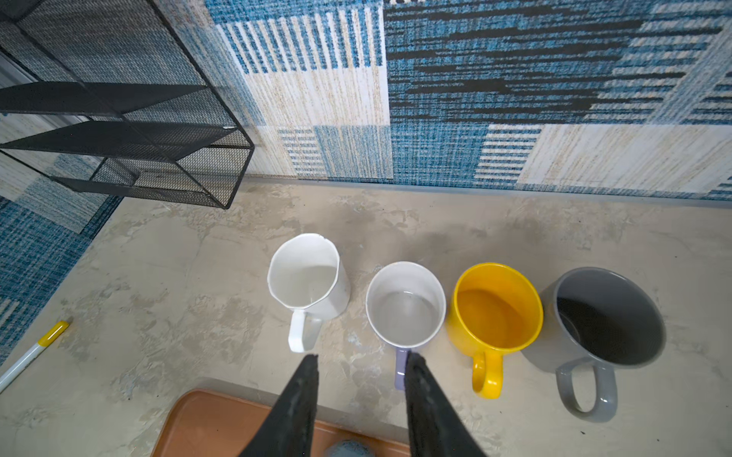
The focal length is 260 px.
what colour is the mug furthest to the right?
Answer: it's grey.
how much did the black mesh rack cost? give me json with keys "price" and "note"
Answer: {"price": null, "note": "can't tell the price of the rack from a photo"}
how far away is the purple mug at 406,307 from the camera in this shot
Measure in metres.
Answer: 0.353 m
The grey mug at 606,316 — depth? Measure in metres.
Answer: 0.261 m
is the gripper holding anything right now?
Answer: no, there's nothing between its fingers.
